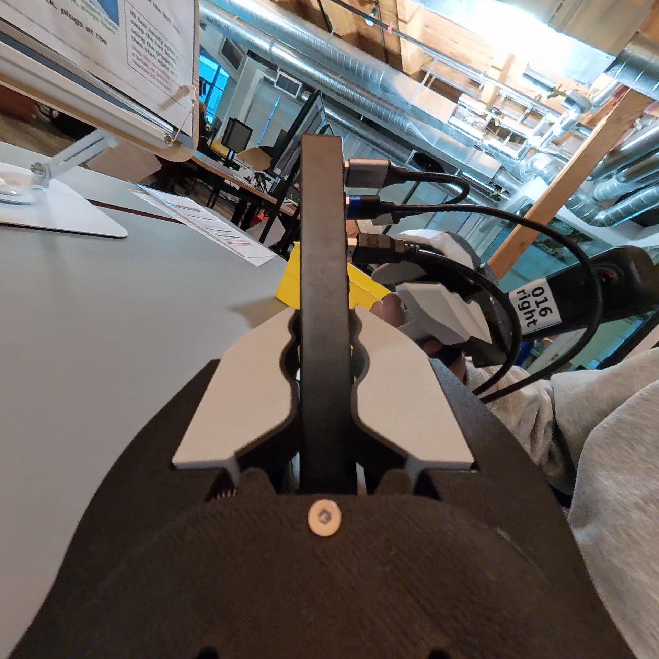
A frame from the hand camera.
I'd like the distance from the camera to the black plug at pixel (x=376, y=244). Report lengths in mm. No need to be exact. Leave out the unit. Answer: 140
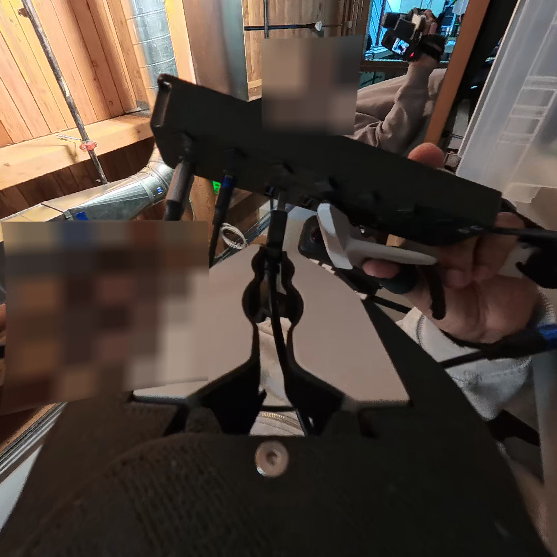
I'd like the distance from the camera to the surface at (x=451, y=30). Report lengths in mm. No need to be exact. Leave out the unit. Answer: 1360
